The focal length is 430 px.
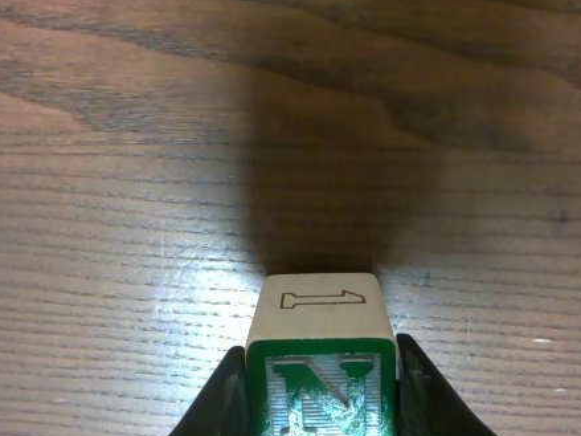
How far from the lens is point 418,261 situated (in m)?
0.12

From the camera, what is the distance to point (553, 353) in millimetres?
119

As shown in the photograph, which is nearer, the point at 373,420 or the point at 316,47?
the point at 373,420

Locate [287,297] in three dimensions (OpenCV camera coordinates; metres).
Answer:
(0.000, 0.018, 0.100)

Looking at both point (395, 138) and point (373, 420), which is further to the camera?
point (395, 138)

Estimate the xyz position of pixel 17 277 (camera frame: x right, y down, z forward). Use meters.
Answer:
(-0.078, 0.017, 0.126)

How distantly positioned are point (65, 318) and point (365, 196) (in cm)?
9.4

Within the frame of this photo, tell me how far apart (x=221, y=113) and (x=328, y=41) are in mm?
32

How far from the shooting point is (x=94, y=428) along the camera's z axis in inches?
5.38

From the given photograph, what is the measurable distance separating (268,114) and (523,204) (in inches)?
2.78

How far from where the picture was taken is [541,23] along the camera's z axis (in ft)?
0.33

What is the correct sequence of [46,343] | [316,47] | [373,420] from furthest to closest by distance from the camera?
[46,343] → [316,47] → [373,420]

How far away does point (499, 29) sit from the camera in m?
0.10

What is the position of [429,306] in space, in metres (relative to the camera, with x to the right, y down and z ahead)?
(0.039, 0.025, 0.118)

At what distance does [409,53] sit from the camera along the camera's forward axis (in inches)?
4.08

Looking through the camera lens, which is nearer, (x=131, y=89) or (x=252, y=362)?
(x=252, y=362)

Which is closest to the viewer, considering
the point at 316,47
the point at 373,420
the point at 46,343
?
the point at 373,420

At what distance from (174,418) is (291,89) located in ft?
0.34

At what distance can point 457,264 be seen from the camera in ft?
0.38

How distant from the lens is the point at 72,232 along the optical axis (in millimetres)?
121

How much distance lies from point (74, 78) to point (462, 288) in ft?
0.38

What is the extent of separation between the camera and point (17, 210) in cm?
12.1
